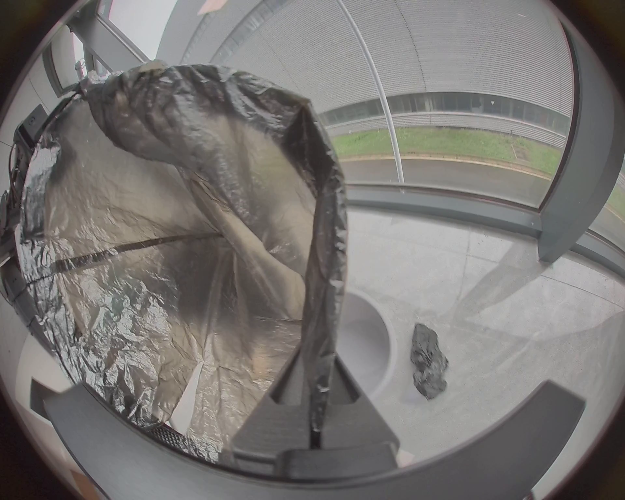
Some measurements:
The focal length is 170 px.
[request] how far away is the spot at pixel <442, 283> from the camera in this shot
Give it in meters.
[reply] About 0.414 meters from the camera.
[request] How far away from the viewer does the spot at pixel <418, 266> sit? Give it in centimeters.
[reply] The camera is 47.2 centimeters from the spot at pixel <418, 266>.
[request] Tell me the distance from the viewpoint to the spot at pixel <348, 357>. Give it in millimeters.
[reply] I'd estimate 427 millimeters.
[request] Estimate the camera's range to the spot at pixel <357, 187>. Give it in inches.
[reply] I'd estimate 27.7 inches.
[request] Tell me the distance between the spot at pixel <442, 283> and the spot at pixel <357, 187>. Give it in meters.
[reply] About 0.504 meters.
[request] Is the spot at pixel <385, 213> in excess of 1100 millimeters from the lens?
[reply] nope
